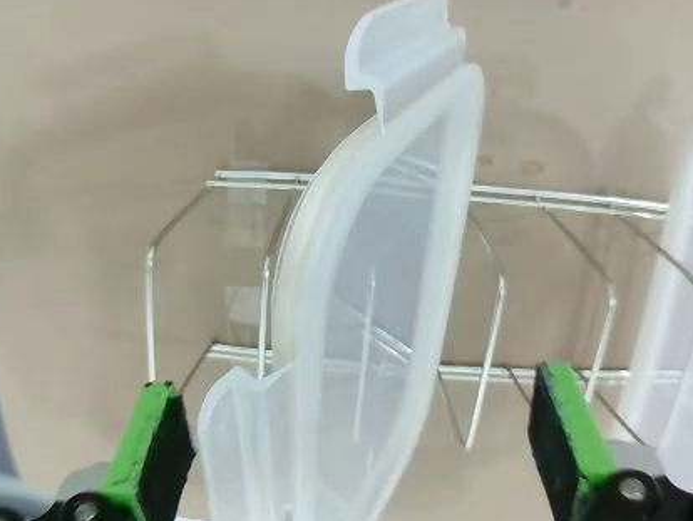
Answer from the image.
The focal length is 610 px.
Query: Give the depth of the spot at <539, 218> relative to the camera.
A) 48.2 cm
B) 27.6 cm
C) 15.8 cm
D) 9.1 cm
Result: B)
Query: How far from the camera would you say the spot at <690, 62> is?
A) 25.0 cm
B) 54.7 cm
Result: A)
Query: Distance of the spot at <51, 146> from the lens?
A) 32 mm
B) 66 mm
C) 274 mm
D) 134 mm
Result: C)
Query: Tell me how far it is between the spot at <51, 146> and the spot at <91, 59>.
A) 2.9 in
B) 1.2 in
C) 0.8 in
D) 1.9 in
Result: D)
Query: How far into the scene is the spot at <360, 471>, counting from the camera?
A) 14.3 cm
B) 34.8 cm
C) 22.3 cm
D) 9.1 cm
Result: C)
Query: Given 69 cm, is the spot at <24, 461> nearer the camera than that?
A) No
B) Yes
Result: B)
